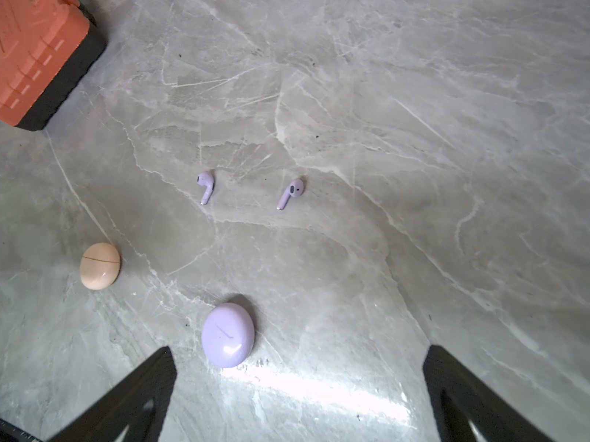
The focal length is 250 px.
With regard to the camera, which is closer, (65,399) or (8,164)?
(65,399)

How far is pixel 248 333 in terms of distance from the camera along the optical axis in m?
0.21

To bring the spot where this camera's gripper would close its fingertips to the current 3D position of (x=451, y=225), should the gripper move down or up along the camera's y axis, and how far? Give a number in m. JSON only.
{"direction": "up", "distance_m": 0.047}

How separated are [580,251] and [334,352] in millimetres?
177

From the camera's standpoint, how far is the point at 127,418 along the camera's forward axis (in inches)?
2.66

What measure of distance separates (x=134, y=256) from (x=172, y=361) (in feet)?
0.80

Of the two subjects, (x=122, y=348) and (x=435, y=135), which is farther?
(x=122, y=348)

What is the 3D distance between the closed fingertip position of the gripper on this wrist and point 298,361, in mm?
127

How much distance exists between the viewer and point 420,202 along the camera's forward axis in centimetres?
19.6

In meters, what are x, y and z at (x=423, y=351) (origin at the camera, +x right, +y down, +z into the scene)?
(0.093, 0.088, 0.179)

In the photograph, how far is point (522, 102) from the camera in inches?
7.25

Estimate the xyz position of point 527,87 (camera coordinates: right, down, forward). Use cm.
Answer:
(17.4, -9.3, 18.5)

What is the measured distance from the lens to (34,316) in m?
0.33

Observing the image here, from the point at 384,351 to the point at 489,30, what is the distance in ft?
0.83

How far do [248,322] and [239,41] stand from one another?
288 millimetres

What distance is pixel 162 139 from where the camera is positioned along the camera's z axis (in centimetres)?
30.5

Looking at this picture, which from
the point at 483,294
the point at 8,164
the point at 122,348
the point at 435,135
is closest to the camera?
the point at 483,294

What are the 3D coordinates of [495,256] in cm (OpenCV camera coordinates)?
(14.1, 2.3, 17.4)

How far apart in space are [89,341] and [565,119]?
48.8 cm

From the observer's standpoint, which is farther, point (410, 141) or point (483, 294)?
point (410, 141)

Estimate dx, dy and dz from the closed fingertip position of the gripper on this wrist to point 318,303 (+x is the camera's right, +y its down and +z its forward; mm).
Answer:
(19, 14, 115)

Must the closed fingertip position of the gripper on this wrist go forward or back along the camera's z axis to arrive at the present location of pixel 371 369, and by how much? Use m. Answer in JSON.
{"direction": "forward", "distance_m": 0.093}

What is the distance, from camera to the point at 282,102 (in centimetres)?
25.5

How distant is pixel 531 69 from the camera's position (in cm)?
18.6

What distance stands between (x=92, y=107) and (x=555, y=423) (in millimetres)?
573

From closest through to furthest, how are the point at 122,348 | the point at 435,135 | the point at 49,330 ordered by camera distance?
1. the point at 435,135
2. the point at 122,348
3. the point at 49,330

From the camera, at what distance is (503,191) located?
0.18 metres
